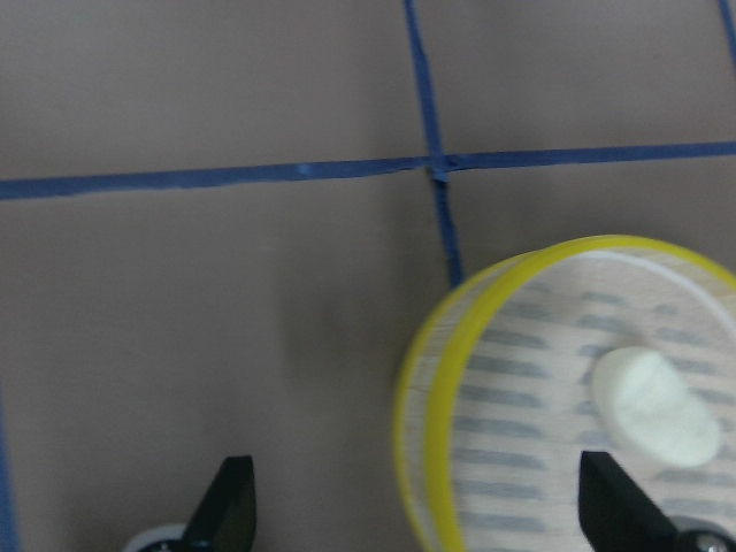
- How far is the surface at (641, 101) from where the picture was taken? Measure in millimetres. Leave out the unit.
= 356
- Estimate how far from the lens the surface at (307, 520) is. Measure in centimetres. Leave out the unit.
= 27.7
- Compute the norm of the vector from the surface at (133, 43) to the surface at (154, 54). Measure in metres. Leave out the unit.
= 0.012
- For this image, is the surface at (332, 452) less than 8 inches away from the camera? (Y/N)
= N
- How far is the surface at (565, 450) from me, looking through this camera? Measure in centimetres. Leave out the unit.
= 28.3
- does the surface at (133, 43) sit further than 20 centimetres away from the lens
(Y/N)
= Y
